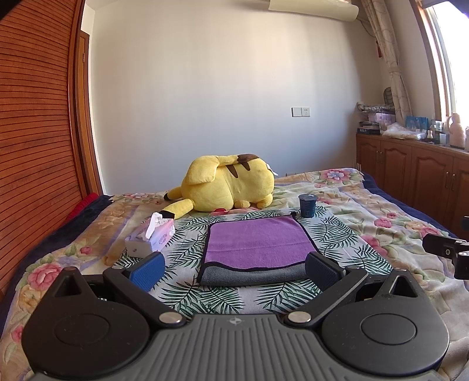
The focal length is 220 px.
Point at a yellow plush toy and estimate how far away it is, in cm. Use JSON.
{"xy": [229, 183], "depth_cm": 86.9}
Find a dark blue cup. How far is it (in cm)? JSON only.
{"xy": [307, 205], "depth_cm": 69.1}
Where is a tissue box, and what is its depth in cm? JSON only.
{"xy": [154, 237], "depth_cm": 53.6}
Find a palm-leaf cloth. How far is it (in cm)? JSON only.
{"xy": [188, 249], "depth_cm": 57.1}
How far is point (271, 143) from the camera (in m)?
1.834
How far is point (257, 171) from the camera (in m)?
0.866
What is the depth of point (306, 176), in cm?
116.3
